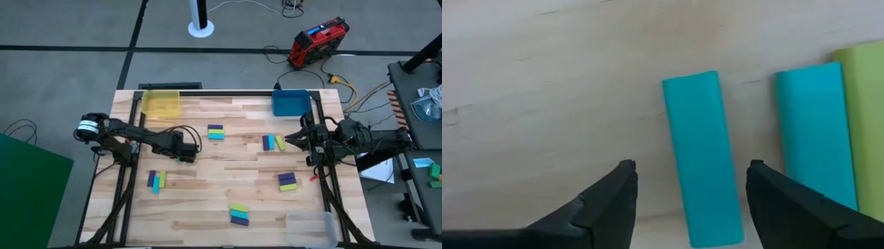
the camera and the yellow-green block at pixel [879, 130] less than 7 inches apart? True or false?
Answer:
true
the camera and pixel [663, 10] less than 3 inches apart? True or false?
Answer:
false
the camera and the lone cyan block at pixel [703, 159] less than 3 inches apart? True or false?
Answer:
false
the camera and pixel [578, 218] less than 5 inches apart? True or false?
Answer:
true
